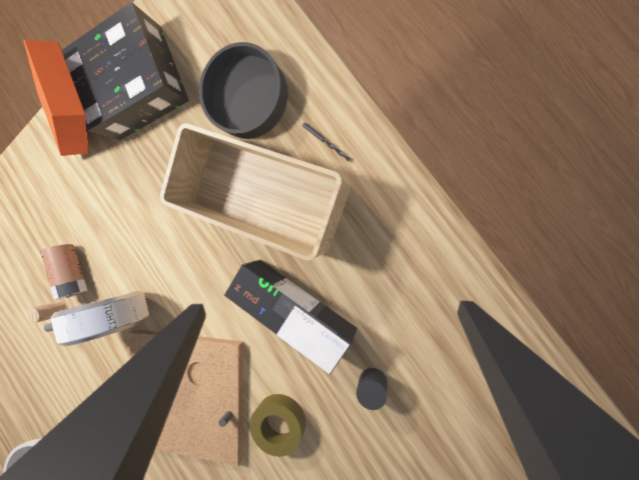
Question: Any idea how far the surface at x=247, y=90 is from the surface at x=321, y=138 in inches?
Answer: 3.9

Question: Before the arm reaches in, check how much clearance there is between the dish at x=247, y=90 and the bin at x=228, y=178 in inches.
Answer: 0.3

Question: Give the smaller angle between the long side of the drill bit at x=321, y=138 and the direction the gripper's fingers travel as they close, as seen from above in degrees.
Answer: 40

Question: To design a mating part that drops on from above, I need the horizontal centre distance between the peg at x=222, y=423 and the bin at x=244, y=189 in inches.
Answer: 9.7

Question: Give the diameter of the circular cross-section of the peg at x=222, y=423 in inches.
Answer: 0.3

